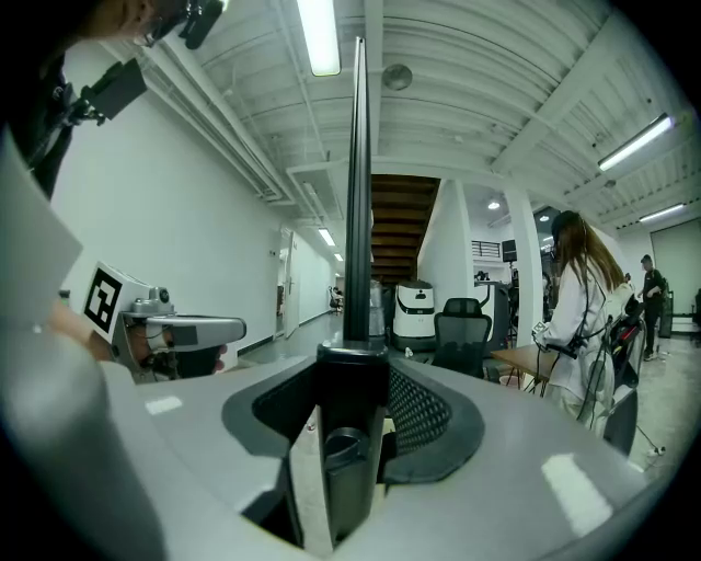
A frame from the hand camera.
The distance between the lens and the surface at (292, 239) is 9.4 ft.
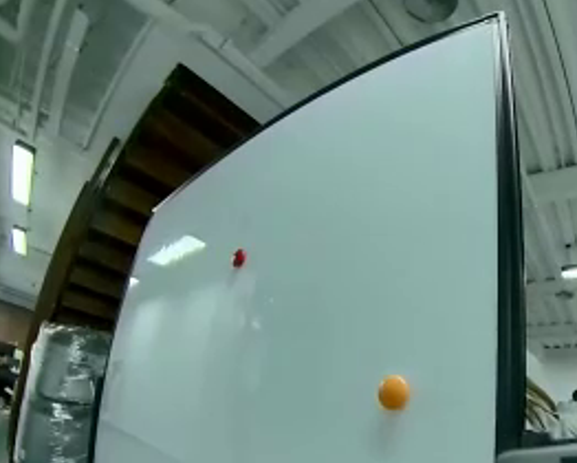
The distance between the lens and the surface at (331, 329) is 1.1 ft.
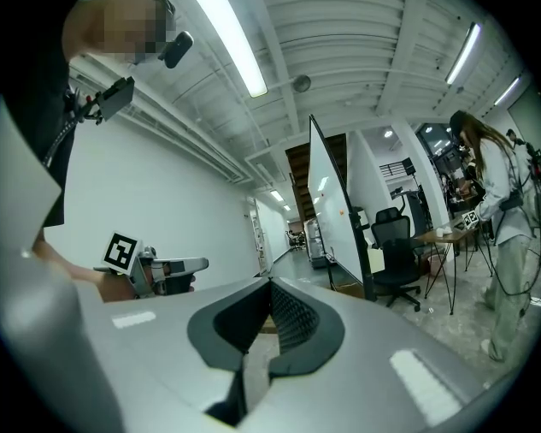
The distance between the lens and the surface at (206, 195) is 6.4 ft.
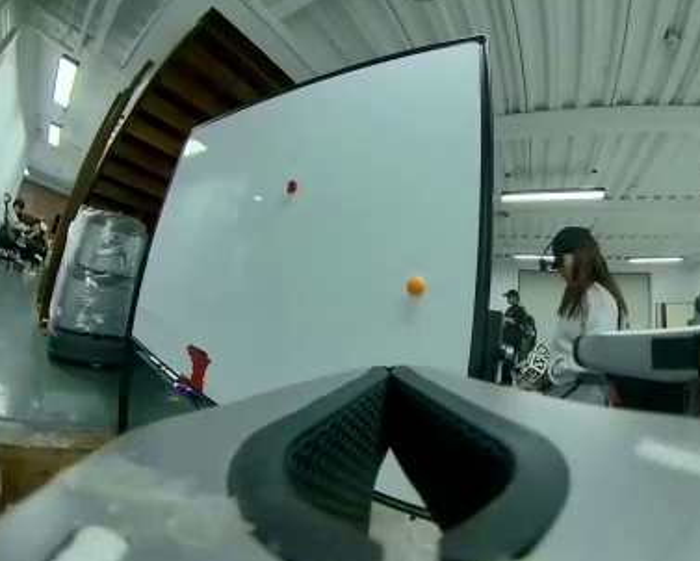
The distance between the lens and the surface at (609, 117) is 4.5 ft.
